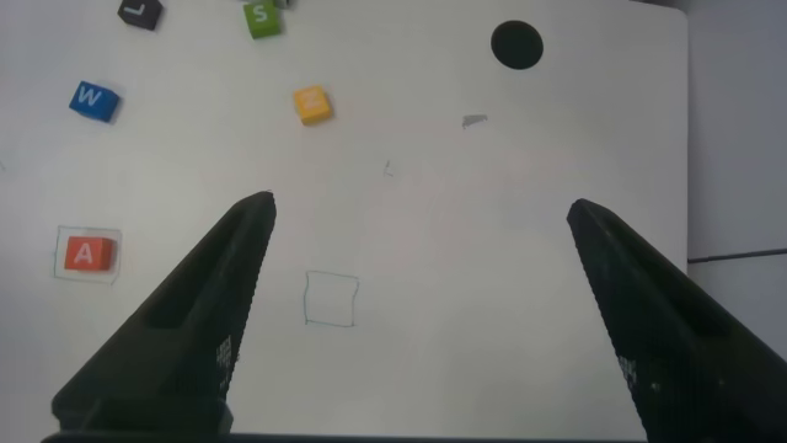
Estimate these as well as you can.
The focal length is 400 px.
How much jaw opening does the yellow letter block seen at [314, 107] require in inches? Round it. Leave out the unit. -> 1
